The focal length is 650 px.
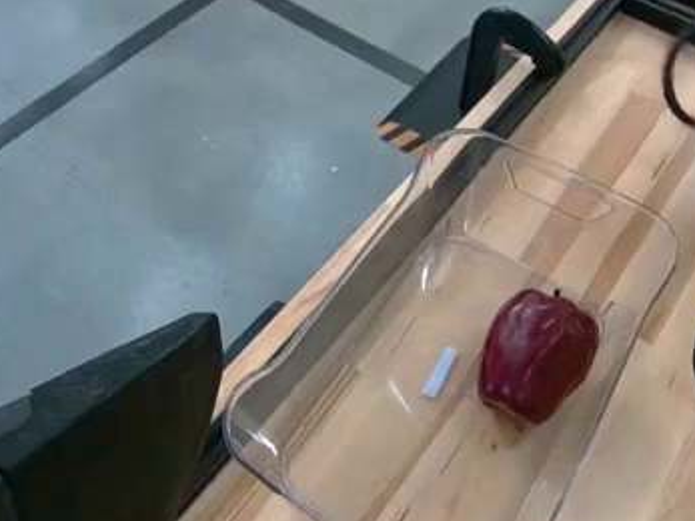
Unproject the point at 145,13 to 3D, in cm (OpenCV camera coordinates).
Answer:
(-60.6, -74.8, 198.2)

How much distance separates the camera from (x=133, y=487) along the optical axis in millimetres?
84

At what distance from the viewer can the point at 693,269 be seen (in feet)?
1.56

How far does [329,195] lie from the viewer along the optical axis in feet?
5.29

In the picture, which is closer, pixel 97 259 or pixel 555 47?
pixel 555 47

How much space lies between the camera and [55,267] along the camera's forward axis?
1533 millimetres

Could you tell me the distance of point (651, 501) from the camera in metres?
0.39

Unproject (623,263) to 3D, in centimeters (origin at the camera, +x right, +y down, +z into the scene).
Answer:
(21.3, 0.2, 48.2)

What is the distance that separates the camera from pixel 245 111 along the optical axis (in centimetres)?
176.3

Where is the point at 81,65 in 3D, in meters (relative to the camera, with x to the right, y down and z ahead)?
(-0.744, -0.551, 1.868)

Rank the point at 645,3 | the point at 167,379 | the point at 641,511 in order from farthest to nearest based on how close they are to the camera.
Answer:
1. the point at 645,3
2. the point at 641,511
3. the point at 167,379

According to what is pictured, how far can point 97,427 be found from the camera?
0.248 ft

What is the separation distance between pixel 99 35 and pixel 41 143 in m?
0.42

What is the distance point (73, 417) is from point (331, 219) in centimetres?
150.7

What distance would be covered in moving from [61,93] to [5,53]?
0.836 feet

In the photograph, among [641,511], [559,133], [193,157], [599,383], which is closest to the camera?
[641,511]

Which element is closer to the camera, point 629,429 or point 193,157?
point 629,429

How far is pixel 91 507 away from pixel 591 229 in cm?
48.0

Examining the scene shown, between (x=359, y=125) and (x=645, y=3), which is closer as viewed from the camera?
(x=645, y=3)

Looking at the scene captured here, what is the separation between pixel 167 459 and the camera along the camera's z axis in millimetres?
92

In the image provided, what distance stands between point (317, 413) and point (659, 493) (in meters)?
0.22

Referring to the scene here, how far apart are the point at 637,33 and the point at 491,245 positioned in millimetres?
306

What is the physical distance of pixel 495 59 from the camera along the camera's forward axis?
0.60m
